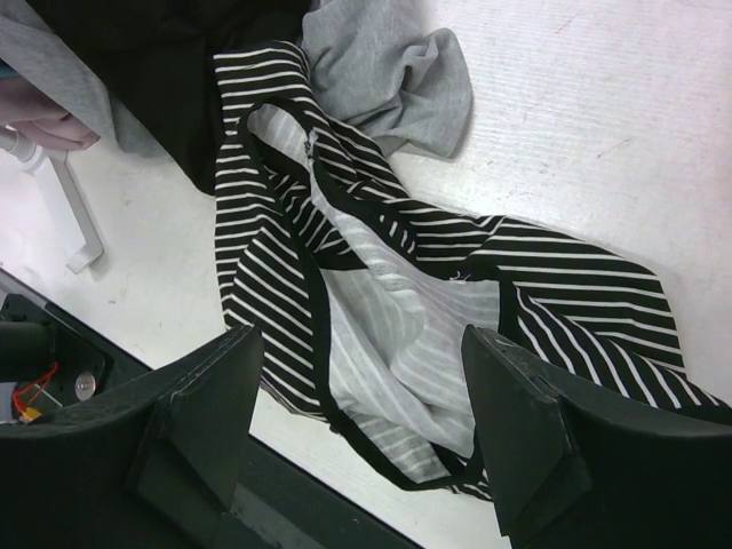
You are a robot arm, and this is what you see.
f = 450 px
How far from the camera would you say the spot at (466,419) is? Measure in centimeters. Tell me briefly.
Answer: In camera coordinates, the spot at (466,419) has a depth of 23.0 cm.
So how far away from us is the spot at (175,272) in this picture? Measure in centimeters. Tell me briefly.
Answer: The camera sees the spot at (175,272) at a depth of 43.5 cm.
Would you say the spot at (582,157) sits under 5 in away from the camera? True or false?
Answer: False.
